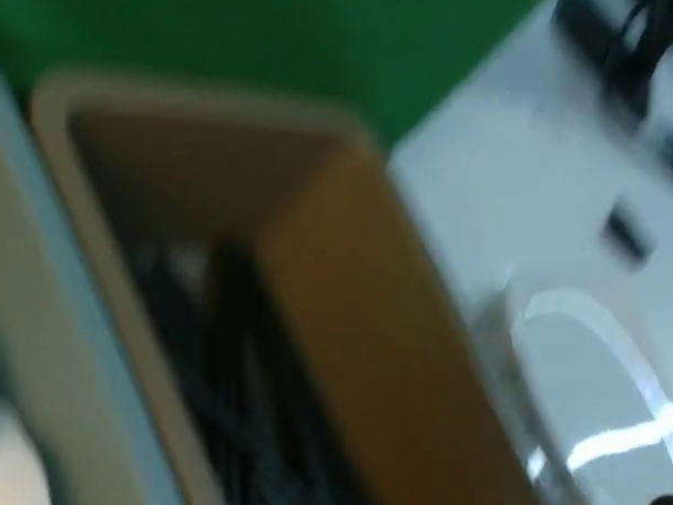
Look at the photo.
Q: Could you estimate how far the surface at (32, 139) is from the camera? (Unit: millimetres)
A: Roughly 394 millimetres.
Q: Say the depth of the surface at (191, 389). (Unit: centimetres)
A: Roughly 49.7 centimetres.
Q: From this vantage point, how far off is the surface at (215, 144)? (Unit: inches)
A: Roughly 19.0 inches.
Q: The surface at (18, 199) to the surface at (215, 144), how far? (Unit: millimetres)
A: Roughly 137 millimetres.
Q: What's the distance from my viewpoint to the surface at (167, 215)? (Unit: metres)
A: Roughly 0.515 metres.
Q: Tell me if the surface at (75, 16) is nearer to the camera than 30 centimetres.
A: No.
